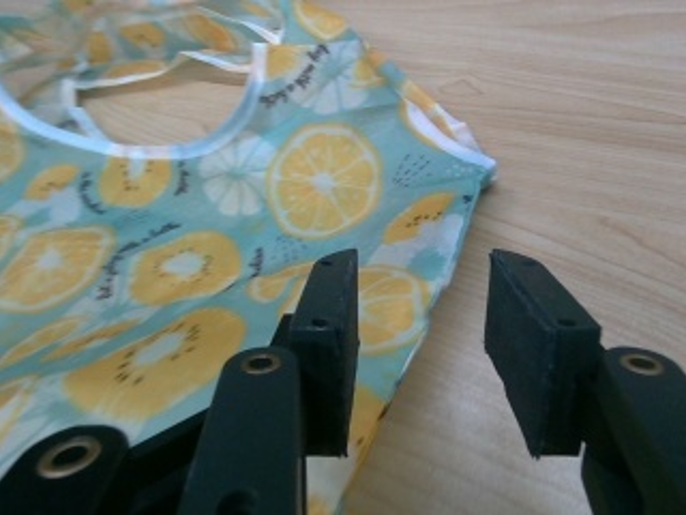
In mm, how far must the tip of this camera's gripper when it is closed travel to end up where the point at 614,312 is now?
89

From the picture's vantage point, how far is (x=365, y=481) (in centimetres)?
15.5

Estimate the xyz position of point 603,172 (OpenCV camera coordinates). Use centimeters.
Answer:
(10.6, -3.5, 18.1)

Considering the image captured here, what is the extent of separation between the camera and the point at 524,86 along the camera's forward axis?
0.701ft

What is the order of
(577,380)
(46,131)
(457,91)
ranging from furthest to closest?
(46,131)
(457,91)
(577,380)

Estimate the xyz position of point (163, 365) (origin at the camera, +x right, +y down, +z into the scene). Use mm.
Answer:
(-64, 39, 173)

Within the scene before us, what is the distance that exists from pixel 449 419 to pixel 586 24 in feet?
0.664

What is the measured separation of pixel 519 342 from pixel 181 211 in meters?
0.189

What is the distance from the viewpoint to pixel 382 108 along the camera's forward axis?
0.718 ft

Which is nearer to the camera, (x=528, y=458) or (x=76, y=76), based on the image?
(x=528, y=458)

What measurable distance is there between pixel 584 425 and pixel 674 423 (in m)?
0.019

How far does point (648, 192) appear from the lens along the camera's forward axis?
17.1 cm

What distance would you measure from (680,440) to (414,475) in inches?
4.45

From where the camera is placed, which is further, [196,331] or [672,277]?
[196,331]

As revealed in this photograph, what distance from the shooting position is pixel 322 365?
0.244ft

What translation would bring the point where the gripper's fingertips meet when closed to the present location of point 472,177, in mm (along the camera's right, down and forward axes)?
(35, -40, 78)

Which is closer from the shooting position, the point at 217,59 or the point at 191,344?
the point at 191,344

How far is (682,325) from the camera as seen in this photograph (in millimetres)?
146

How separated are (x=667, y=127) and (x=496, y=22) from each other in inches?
4.18

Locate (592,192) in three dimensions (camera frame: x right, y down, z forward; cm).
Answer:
(10.0, -2.6, 17.8)

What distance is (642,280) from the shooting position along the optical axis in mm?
157

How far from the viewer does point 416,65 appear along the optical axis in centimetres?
24.1

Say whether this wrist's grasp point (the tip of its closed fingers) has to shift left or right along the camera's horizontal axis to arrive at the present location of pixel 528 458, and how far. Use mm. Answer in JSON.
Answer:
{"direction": "right", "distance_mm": 40}

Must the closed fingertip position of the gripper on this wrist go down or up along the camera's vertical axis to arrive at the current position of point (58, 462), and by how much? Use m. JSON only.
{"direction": "down", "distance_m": 0.018}

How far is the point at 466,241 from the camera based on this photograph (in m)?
0.185

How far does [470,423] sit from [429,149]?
0.378 ft

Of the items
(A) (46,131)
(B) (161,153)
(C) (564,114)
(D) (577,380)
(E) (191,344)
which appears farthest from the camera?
(A) (46,131)
